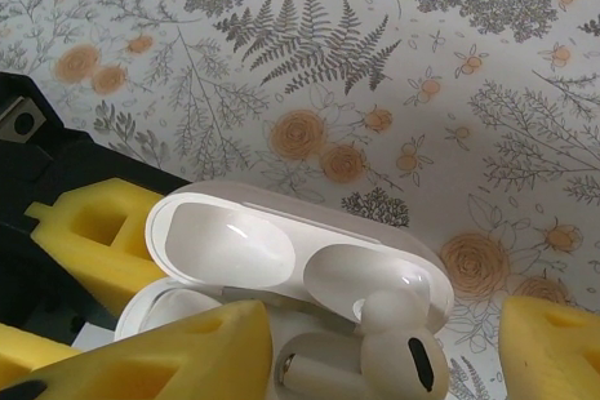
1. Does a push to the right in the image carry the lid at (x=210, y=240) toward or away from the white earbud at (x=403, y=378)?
toward
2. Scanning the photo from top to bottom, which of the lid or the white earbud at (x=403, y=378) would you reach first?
the lid
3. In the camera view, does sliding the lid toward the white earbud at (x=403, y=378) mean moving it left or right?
right
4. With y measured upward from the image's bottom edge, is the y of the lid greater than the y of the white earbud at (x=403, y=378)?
yes
